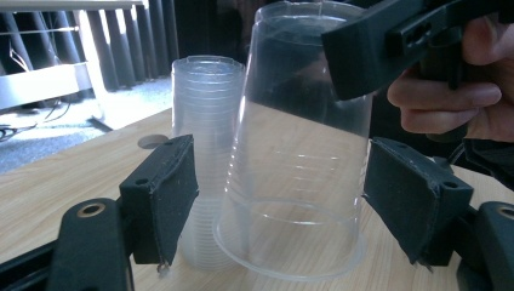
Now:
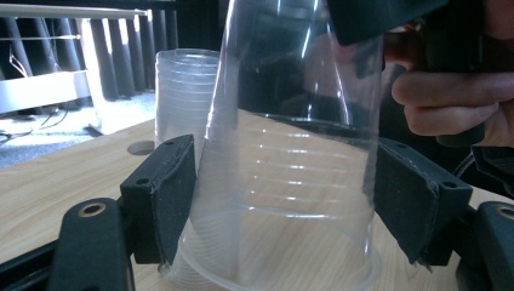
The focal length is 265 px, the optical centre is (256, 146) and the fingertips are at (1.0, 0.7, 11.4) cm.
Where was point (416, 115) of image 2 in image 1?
[408, 116]
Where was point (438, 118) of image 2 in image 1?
[426, 119]
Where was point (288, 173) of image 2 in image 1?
[291, 165]
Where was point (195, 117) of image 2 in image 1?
[209, 120]
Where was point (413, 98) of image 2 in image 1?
[406, 102]
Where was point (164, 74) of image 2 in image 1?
[180, 83]
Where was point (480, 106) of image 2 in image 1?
[462, 111]
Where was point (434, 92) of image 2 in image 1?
[423, 98]
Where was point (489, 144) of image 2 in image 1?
[475, 137]
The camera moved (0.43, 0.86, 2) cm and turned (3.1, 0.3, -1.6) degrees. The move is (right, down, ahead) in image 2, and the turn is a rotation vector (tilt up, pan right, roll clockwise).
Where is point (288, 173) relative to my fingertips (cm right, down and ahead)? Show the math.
Match in image 1: (291, 165)
Lens distortion: small
With the camera's turn undone = (291, 165) rotated by (-3.1, -0.3, 1.6) degrees = (289, 180)
Parallax in y = 180 - 173 = 7 px, too small to triangulate
Estimated depth ≈ 8.4 cm
Right of the camera = (x - centre x) × depth / focal length = (288 - 256) × 8.4 / 265 = 1.0 cm
Down from the camera = (y - centre y) × depth / focal length = (173 - 146) × 8.4 / 265 = 0.9 cm
From the fingertips = (right, down, depth) - fingertips = (1.0, 0.9, 8.4) - (1.0, 0.7, 11.4) = (0.0, 0.2, -3.0) cm
Is that point where the fingertips would close? maybe
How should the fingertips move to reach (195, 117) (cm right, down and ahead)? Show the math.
Match in image 1: (209, 120)
Lens distortion: small
With the camera's turn undone = (209, 120) rotated by (-3.1, -0.3, 1.6) degrees = (208, 133)
Parallax in y = 133 - 117 = 16 px
Pixels from centre = 133 - 146 = -13 px
Depth = (focal length × move down - pixels from centre × move ahead) / parallax = (265 × 0.86 - (-13) × 2) / 16 = (227.9 - (-26)) / 16 = 253.9 / 16 = 15.9 cm
Right of the camera = (x - centre x) × depth / focal length = (195 - 256) × 15.9 / 265 = -3.7 cm
Down from the camera = (y - centre y) × depth / focal length = (117 - 146) × 15.9 / 265 = -1.7 cm
From the fingertips = (right, down, depth) - fingertips = (-3.7, -1.7, 15.9) - (1.0, 0.7, 11.4) = (-4.7, -2.4, 4.5) cm
Is that point where the fingertips would close? no
